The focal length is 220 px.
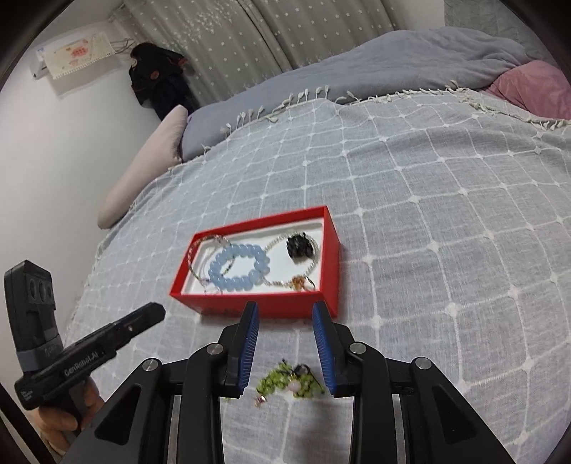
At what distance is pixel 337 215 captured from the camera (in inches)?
10.57

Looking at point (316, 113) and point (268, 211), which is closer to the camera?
point (268, 211)

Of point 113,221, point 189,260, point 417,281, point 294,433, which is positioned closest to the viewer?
point 294,433

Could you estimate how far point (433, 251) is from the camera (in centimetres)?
18.6

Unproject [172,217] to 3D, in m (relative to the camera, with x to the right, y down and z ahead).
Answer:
(-0.283, -0.085, 0.488)

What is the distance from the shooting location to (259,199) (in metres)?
0.36

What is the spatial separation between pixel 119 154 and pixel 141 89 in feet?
2.54

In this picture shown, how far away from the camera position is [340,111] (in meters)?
0.43

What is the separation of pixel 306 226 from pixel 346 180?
0.13 metres

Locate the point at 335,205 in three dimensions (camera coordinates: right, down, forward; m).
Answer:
(0.064, -0.061, 0.280)

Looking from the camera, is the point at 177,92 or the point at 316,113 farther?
the point at 177,92

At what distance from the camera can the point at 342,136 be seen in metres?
0.39

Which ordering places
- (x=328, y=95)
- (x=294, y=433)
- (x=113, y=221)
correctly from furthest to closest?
(x=113, y=221), (x=328, y=95), (x=294, y=433)

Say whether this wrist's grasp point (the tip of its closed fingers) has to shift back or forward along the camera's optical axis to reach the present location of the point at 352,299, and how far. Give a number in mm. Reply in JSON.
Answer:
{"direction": "forward", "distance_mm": 70}

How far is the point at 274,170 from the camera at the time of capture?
40.2 centimetres

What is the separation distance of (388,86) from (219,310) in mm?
649

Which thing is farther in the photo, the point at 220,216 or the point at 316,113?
the point at 316,113

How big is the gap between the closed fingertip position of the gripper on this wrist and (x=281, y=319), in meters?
0.09

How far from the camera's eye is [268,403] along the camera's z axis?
17.0 cm

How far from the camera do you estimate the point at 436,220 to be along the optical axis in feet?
0.66

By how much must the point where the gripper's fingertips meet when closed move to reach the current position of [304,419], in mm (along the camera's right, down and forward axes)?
(14, 106, 19)

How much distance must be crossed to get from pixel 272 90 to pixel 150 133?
5.581ft

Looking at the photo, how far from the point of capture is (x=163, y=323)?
289 millimetres

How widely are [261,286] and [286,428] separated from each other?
0.454 feet

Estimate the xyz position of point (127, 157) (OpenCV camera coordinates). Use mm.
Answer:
(-1381, -823, 1417)

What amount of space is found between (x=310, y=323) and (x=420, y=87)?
0.65 metres

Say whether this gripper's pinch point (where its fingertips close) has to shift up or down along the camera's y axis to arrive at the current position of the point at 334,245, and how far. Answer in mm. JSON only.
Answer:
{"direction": "up", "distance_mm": 43}
